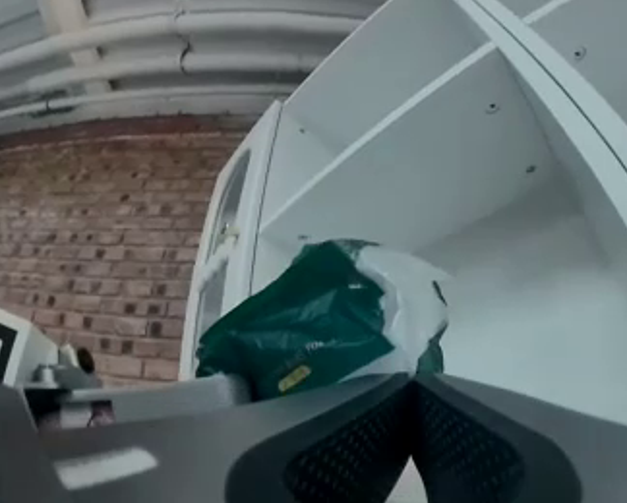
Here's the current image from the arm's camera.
Q: How far is the spot at pixel (x=527, y=86) from me, looking through this camera?
A: roughly 15.5 centimetres
Q: Quick check: how far is the spot at pixel (x=569, y=186) from the spot at pixel (x=552, y=151)?
A: roughly 5.6 centimetres
Q: Could you work out the distance between the spot at pixel (x=374, y=488) and the spot at pixel (x=593, y=2)?
A: roughly 34.1 centimetres
Q: What's the depth to the spot at pixel (x=229, y=147)?
A: roughly 120.4 centimetres
